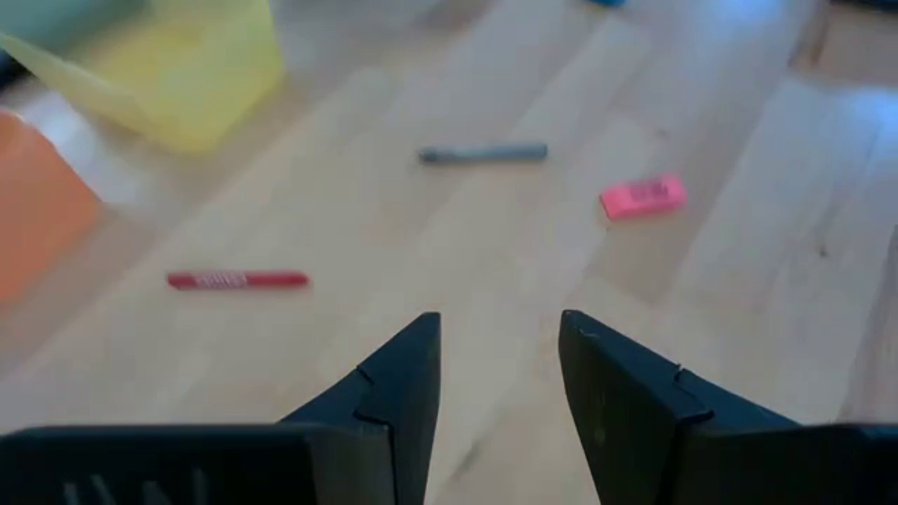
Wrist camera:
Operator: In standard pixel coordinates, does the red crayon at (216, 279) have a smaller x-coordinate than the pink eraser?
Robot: yes
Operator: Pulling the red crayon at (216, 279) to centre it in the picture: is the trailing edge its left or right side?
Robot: left
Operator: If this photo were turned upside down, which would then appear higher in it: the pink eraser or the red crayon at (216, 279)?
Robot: the red crayon
